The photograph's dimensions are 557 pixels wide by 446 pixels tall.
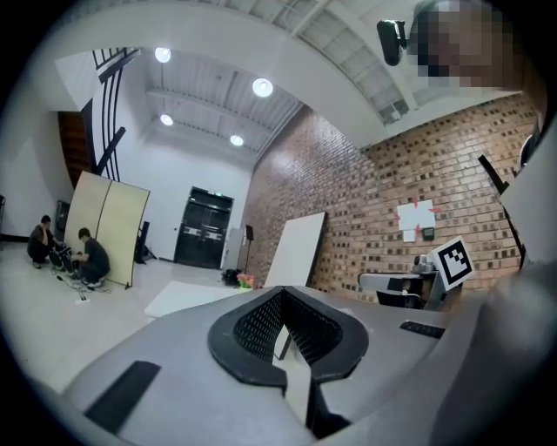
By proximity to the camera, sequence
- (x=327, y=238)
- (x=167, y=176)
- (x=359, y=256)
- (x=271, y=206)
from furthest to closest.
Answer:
(x=167, y=176) → (x=271, y=206) → (x=327, y=238) → (x=359, y=256)

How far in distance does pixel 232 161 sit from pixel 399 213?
6.764 m

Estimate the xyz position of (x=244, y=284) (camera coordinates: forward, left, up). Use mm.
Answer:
(1076, 322, -553)

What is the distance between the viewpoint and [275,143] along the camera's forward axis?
445.9 centimetres

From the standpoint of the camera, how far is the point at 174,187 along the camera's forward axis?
4.478 m

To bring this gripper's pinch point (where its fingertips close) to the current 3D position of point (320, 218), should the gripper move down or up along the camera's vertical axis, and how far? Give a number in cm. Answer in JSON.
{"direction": "up", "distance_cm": 10.0}

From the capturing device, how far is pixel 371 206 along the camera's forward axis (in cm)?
115.6

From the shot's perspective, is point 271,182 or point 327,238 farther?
point 271,182

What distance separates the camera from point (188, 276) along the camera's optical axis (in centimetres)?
327.6

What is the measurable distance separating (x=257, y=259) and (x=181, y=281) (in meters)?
2.081

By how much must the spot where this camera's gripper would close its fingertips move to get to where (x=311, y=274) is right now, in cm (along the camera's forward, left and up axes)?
(126.4, -31.9, -53.1)

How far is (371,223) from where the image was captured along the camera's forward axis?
3.679 ft

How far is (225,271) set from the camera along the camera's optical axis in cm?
379.7

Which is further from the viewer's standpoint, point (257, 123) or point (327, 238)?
point (257, 123)

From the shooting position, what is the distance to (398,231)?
889 mm

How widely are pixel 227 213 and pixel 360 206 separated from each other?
553.2 centimetres

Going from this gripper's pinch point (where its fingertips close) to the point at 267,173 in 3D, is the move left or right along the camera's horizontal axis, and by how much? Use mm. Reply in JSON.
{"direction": "left", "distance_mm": 471}

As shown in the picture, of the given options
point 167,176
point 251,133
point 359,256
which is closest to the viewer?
point 359,256

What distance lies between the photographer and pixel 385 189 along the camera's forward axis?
1.043 metres

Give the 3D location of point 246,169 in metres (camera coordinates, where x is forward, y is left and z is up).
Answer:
(6.354, 1.776, 2.690)

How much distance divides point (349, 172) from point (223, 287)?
3.809 m

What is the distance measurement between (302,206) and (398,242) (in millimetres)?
1491

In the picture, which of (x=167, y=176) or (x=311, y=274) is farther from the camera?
(x=167, y=176)

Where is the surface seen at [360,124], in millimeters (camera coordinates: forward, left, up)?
(1032, -803, 993)

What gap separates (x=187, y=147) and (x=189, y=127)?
3.778 feet

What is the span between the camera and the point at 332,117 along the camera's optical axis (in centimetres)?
105.2

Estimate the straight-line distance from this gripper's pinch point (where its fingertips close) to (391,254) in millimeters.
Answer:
1222
